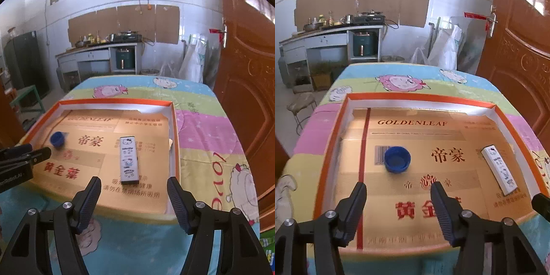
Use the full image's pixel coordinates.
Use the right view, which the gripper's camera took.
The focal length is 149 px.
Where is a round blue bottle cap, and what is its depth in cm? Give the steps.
Location: (397, 159)
Endpoints: (397, 146), (397, 173)
Apparent size = 173 - 146 = 27 px
Physical size ~ 3.2 cm
Distance from the camera = focal length * physical size / apparent size = 149 * 3.2 / 27 = 17.7 cm
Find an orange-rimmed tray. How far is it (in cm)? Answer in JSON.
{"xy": [323, 161], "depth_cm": 14.0}
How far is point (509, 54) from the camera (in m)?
0.517
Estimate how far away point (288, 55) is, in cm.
110.3
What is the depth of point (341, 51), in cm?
142.0
